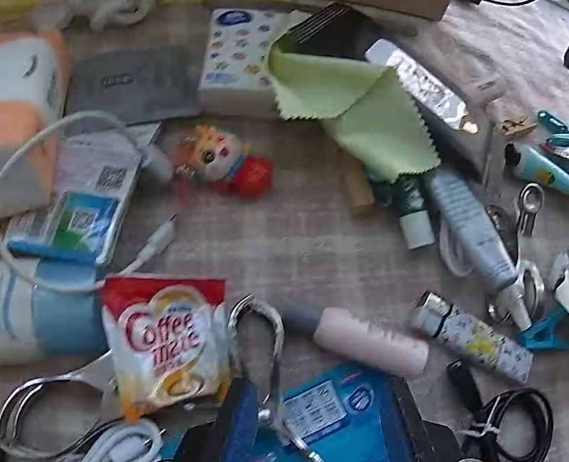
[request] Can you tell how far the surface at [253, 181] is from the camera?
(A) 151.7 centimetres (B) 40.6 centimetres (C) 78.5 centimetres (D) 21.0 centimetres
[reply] (D) 21.0 centimetres
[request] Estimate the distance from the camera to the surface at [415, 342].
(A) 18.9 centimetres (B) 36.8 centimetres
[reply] (A) 18.9 centimetres
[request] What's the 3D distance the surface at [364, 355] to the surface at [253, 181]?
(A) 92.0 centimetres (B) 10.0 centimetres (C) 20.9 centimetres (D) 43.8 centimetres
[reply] (B) 10.0 centimetres
